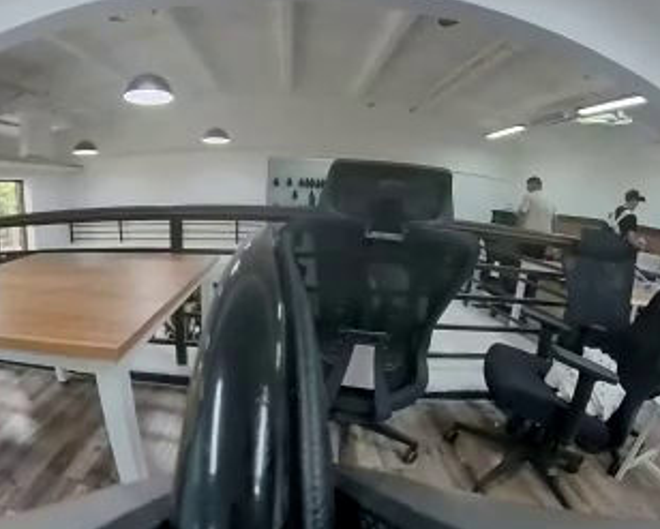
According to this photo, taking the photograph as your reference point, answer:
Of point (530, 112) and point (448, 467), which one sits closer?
point (448, 467)

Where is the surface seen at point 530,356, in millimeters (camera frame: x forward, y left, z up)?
(1340, -908, -383)

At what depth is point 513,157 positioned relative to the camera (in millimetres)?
6587

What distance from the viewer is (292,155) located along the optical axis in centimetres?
611.0

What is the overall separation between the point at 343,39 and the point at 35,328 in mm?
5712

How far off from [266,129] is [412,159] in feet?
9.46

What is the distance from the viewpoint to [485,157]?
660.0 centimetres

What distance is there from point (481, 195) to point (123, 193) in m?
7.30

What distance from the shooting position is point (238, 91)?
18.673ft

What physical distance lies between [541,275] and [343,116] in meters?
4.81

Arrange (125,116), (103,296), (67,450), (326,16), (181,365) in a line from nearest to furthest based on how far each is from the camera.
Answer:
(103,296) < (67,450) < (181,365) < (326,16) < (125,116)

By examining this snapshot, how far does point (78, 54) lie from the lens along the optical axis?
334.1 cm

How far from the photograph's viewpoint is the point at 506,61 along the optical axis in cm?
443.2

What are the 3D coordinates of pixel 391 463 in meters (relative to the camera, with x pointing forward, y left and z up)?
(1.246, -0.291, -0.844)

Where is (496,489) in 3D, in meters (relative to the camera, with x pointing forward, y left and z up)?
(1.114, -0.729, -0.894)

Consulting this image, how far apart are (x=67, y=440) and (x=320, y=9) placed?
17.634 ft

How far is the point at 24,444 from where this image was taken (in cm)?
88.4

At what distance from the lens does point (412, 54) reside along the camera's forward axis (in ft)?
16.24

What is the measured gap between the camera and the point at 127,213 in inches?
59.44

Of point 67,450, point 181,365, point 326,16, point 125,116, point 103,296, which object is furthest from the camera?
point 125,116

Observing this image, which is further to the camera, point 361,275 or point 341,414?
point 341,414

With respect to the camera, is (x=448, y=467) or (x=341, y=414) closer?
(x=341, y=414)

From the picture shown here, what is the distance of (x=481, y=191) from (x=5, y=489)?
7.87m
